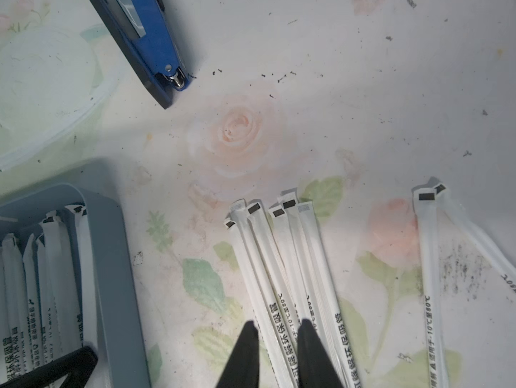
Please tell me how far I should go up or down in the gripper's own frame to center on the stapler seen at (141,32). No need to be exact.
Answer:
Up 4in.
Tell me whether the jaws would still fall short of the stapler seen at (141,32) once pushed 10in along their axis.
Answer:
No.
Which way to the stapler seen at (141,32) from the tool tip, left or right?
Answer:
Left.
